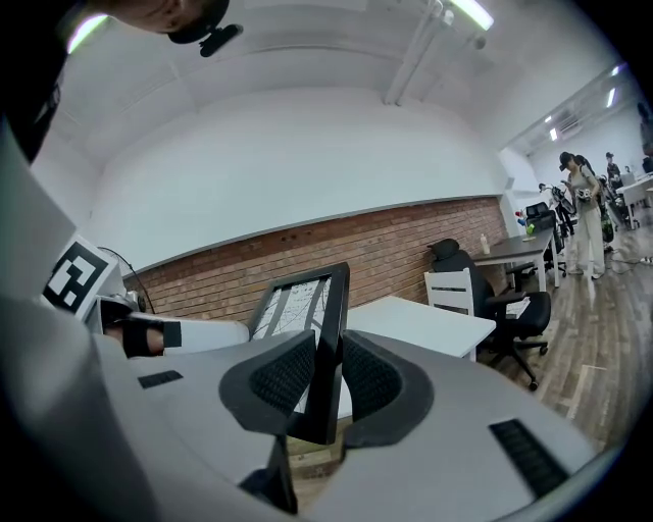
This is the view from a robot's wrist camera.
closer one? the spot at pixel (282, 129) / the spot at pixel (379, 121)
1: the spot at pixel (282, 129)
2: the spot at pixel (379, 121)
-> 1
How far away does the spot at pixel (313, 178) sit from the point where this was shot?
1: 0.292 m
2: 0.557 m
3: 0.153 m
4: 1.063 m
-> 4
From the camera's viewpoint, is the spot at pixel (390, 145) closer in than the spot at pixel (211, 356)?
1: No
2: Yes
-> 1
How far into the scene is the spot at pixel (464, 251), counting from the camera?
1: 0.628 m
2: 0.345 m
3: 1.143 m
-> 3
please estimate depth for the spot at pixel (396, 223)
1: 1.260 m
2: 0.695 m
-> 1
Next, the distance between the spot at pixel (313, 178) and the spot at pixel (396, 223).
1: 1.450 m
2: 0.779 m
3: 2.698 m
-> 2
